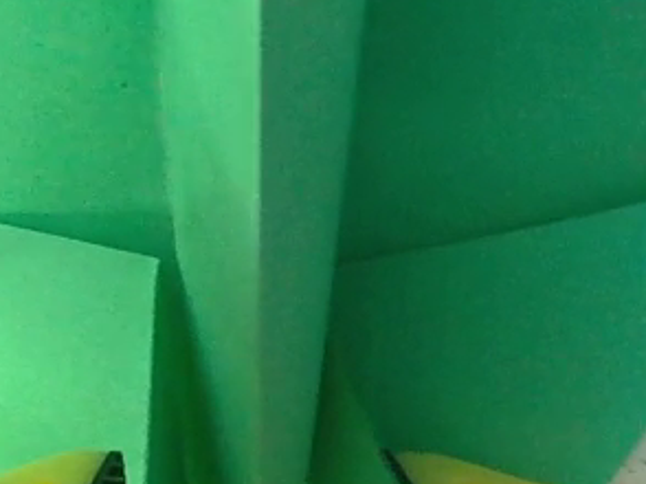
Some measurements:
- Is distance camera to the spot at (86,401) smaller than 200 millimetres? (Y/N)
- Y.
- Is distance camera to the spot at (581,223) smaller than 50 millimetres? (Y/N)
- N.
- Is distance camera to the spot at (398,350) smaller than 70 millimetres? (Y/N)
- N.
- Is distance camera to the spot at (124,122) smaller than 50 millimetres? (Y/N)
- N.
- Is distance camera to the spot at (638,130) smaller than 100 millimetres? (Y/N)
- Y.
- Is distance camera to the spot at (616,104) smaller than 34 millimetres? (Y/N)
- N.
